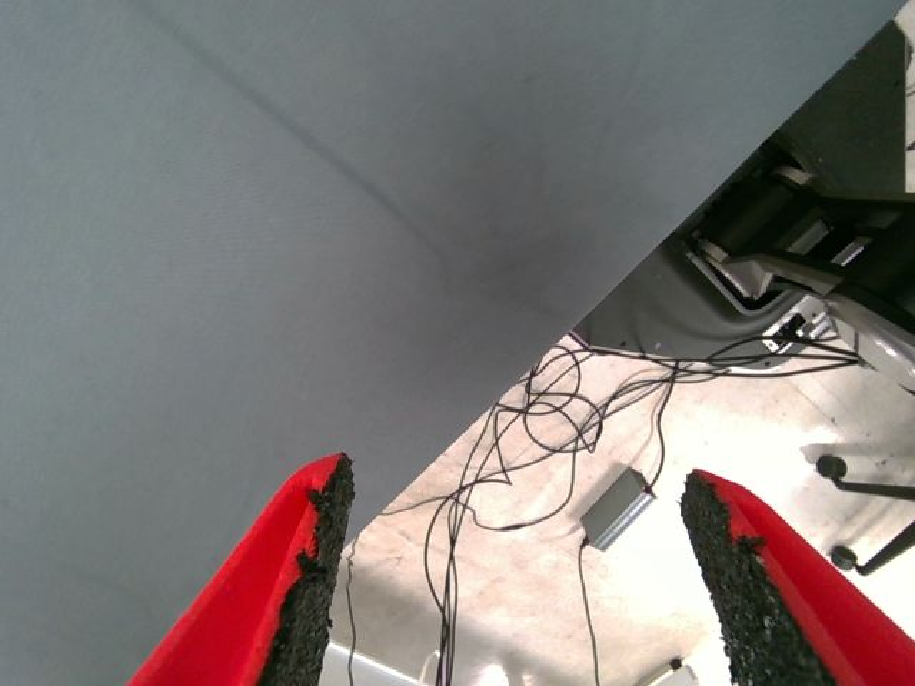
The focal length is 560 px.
[request] Could you tell me the width of the small grey box? Measure in feet. Tell me briefly.
[reply] I'd put it at 0.3 feet.
[request] Guess how far the small grey box is from the lens. Measure in feet. Tell me briefly.
[reply] Close to 4.7 feet.
[request] The small grey box, length end to end? Measure in feet. Tell me briefly.
[reply] Roughly 0.8 feet.
